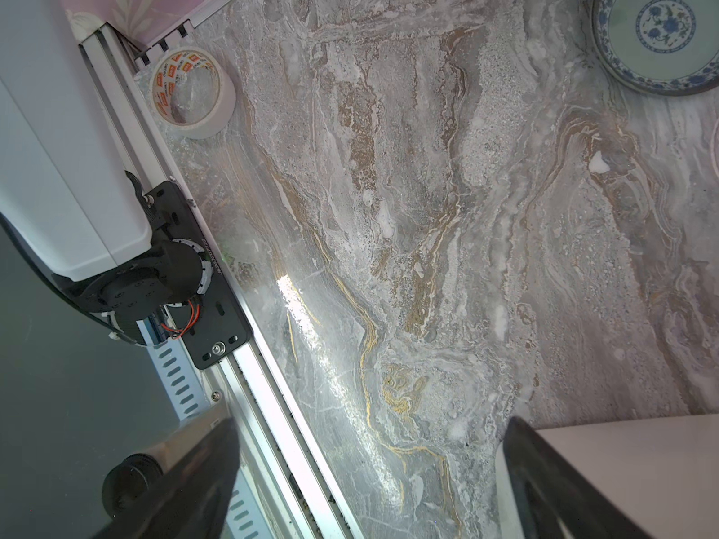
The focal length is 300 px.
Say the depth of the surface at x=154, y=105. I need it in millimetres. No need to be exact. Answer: 340 mm.
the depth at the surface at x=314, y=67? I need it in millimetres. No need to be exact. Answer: 343 mm.
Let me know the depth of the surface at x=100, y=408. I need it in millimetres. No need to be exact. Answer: 362 mm.
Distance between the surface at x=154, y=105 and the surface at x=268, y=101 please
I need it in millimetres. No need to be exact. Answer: 123 mm.
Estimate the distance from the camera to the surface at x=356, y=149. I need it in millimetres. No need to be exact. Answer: 333 mm.
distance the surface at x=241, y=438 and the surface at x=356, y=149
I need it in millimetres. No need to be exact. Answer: 324 mm.
